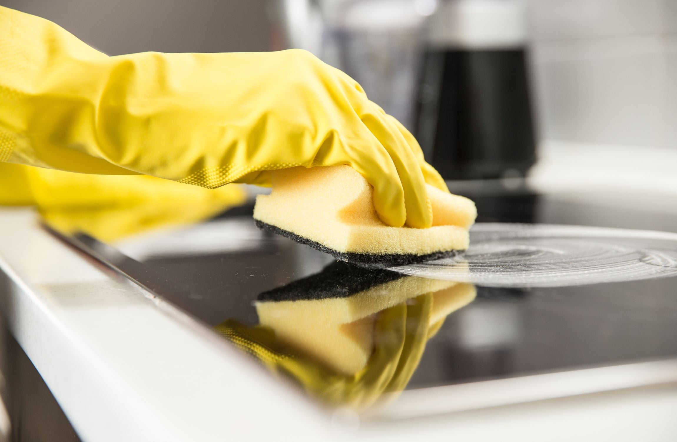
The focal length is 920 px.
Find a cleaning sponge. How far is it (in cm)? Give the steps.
Position in the image: (355, 218)
Edge pixels: (258, 200), (467, 238)
Span in the image = sqrt((467 - 258)**2 + (238 - 200)**2) = 212 px
Real span ~ 10.0 cm
Distance = focal length * real span / span in the image = 920 * 10.0 / 212 = 43.4 cm
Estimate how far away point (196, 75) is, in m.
0.42
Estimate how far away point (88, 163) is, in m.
0.42
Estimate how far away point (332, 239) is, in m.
0.42
